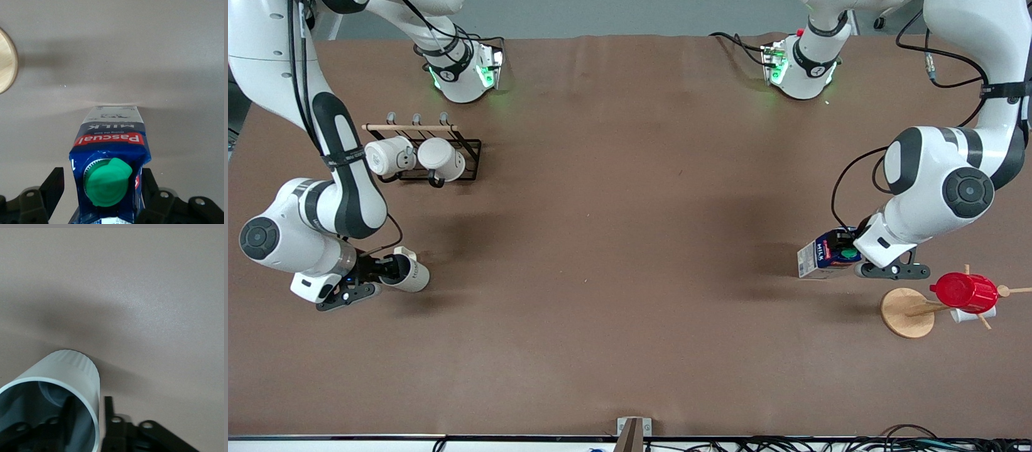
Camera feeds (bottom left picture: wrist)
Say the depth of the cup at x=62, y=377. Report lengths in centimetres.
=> approx. 12.9 cm
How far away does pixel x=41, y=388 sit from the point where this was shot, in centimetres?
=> approx. 20.4 cm
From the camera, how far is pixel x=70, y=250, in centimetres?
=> approx. 19.1 cm
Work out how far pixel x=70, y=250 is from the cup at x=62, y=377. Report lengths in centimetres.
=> approx. 13.9 cm
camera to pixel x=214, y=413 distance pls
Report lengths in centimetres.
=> approx. 22.7 cm
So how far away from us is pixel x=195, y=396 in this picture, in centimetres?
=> approx. 22.3 cm
